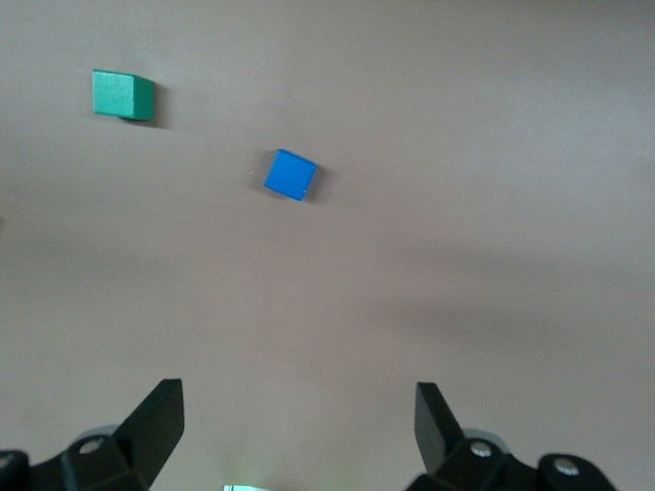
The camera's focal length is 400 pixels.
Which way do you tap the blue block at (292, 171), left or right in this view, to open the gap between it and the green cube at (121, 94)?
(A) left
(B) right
B

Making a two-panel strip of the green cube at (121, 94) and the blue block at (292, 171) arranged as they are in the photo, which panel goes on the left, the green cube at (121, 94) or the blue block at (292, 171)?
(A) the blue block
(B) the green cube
B

